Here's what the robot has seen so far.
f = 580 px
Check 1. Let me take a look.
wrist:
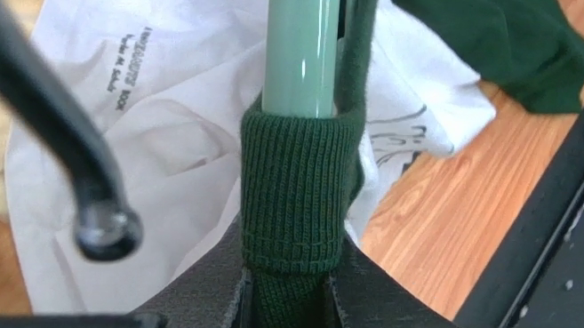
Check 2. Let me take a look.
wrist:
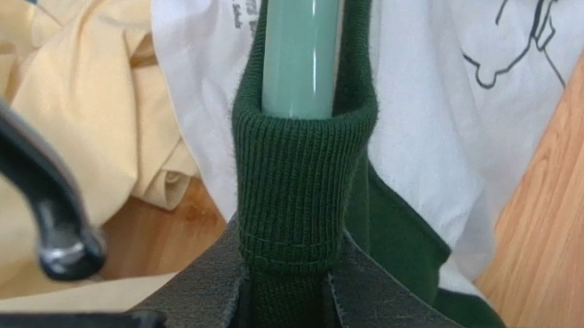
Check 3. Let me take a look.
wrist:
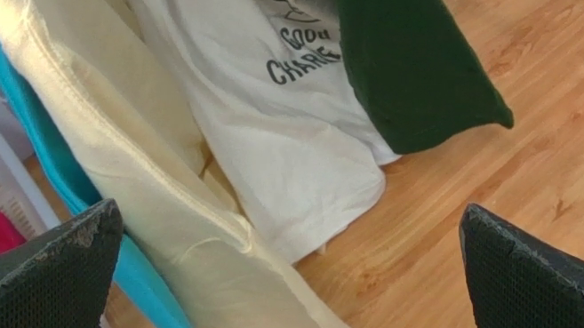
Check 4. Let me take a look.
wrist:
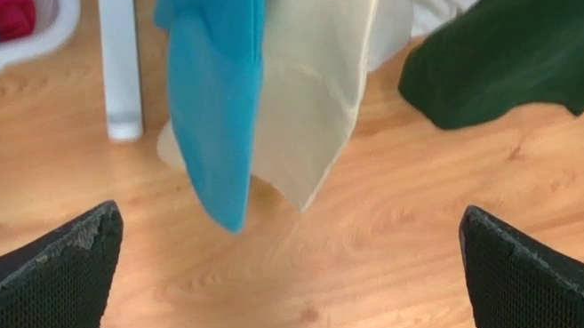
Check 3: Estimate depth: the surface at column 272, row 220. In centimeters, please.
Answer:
approximately 53.7 centimetres
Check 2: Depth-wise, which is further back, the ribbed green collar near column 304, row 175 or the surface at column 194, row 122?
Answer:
the surface at column 194, row 122
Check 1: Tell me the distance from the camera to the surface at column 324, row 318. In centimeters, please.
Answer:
approximately 9.3 centimetres
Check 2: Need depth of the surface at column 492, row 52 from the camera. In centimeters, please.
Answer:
approximately 33.3 centimetres
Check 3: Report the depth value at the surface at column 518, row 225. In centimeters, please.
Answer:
approximately 55.4 centimetres
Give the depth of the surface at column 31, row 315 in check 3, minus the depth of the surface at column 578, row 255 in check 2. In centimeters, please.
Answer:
-23.5 centimetres
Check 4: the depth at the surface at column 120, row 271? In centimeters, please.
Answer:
approximately 48.5 centimetres
